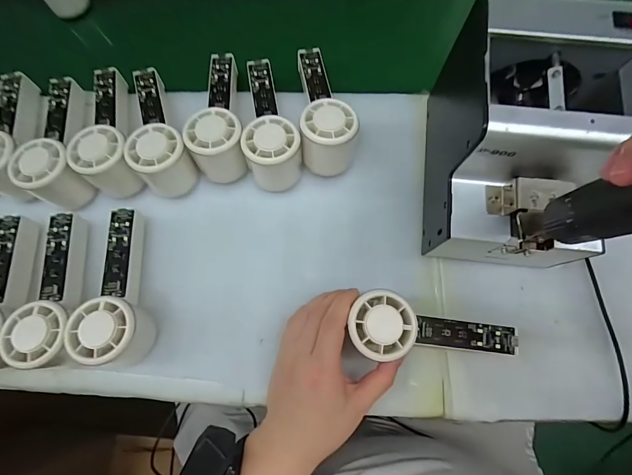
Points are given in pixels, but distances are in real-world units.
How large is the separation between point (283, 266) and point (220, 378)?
0.125 m

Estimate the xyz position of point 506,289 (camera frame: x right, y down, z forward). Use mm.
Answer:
(191, 52, 346)

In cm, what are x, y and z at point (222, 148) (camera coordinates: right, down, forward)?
(-8.9, -8.5, 33.2)

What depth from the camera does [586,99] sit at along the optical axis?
11.75 inches

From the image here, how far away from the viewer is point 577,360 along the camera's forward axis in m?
0.323

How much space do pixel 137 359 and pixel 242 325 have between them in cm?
10.4

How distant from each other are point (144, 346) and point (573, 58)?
44.7 cm

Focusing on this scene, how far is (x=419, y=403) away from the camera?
12.69 inches

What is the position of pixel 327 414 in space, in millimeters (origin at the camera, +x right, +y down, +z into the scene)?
(9, 136, 265)

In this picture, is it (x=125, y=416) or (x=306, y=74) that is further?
(x=125, y=416)

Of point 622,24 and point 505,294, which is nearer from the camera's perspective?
point 622,24

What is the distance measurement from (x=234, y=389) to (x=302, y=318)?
102mm

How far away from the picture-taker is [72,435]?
62.0 cm

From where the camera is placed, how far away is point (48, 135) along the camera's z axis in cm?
36.5

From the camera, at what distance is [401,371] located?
0.326 metres

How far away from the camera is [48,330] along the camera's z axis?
0.966ft

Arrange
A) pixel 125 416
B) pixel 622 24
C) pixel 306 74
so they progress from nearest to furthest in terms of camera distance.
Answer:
pixel 622 24
pixel 306 74
pixel 125 416

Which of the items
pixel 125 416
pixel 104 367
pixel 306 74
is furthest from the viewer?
pixel 125 416

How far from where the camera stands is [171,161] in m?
0.335

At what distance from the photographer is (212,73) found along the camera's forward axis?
392 mm

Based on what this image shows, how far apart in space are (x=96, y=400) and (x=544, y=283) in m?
0.750

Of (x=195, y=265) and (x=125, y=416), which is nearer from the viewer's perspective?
(x=195, y=265)

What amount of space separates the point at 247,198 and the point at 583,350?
0.360 meters
